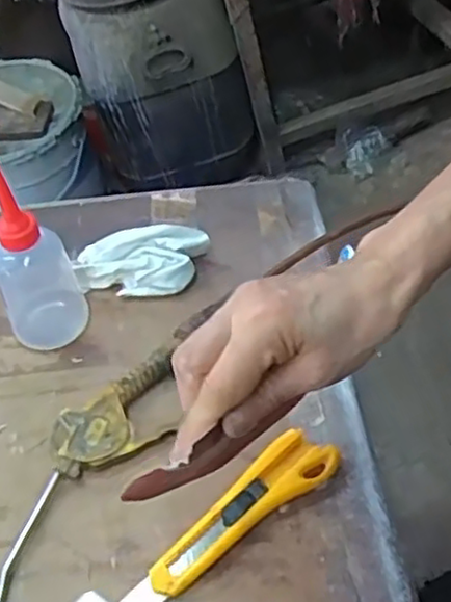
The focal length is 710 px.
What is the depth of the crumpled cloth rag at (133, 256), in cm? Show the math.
Edge pixels: (79, 252), (206, 252)
Physical span ≈ 11.1 cm
Span in the image = 206 − 79 = 127 px
Depth = focal length × physical span / span in the image = 710 × 11.1 / 127 = 62.1 cm
